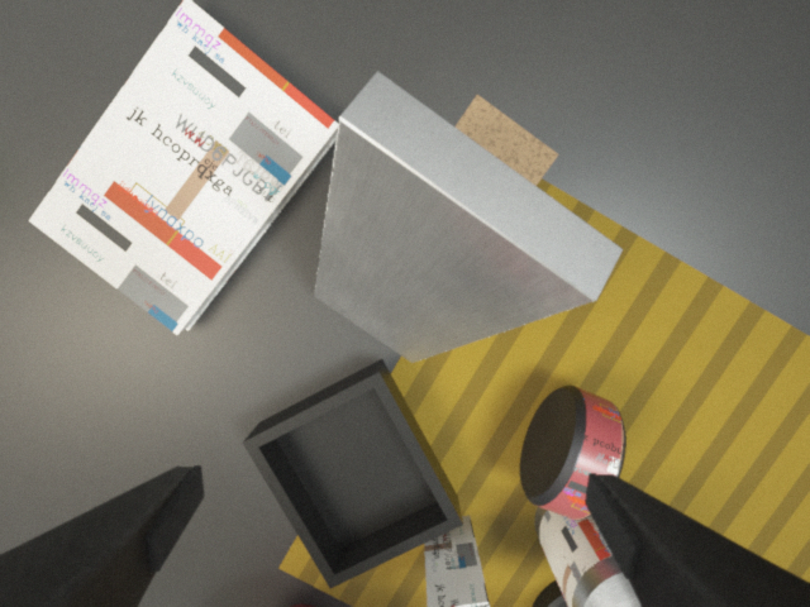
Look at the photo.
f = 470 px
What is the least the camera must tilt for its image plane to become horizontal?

approx. 7°

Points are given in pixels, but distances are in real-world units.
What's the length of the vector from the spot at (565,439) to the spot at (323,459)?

approx. 7.1 inches

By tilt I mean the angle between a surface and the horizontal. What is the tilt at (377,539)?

approx. 90°

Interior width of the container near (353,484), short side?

approx. 3.7 inches

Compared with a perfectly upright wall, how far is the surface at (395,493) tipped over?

approx. 90°

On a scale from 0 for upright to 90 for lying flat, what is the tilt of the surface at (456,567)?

approx. 0°

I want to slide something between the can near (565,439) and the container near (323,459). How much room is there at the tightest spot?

approx. 2.0 inches

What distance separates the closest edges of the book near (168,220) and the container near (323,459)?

approx. 3.5 inches

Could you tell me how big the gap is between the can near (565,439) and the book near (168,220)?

approx. 9.4 inches

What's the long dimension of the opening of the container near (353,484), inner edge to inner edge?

approx. 4.4 inches

